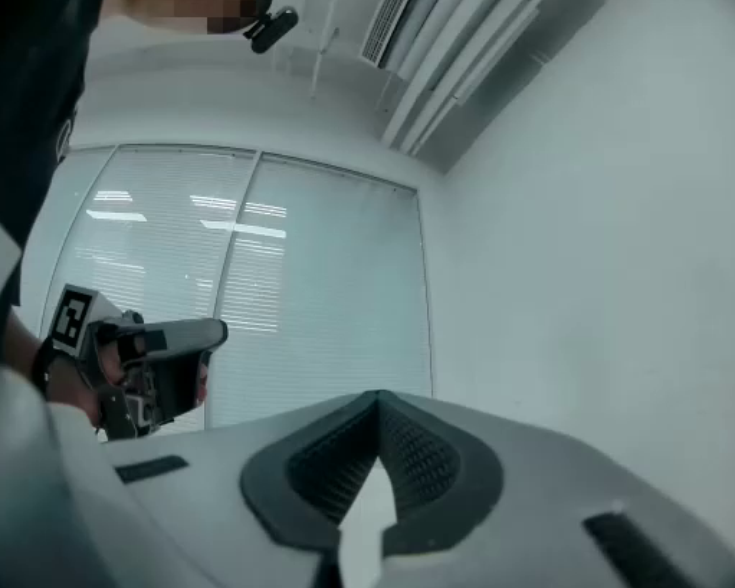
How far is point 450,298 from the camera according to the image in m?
1.224

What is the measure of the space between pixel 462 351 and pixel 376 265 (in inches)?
27.53

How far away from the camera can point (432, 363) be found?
110.1cm

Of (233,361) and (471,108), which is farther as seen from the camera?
(471,108)

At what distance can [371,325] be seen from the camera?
42.42 inches

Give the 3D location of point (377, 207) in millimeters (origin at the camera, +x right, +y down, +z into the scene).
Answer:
(59, -528, 1266)

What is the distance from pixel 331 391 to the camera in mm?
941

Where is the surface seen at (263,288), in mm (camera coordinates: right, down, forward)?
(-483, -25, 961)

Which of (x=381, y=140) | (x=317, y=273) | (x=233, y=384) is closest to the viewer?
(x=233, y=384)

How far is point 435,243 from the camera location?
50.47 inches

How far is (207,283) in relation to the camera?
0.874 meters

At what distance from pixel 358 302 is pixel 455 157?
1.263 meters

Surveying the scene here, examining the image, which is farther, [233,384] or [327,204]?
[327,204]

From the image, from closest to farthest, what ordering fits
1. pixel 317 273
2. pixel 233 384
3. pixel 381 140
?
pixel 233 384
pixel 317 273
pixel 381 140

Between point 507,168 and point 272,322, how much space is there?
1419 mm

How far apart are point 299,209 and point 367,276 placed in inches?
20.63

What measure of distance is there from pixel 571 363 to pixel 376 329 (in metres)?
0.868

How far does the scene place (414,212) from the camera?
134.3cm

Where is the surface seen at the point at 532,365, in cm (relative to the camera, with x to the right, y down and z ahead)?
(71.4, 31.9, 77.7)

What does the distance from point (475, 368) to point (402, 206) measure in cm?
108.5

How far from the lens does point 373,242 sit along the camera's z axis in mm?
1195

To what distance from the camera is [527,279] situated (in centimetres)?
84.0
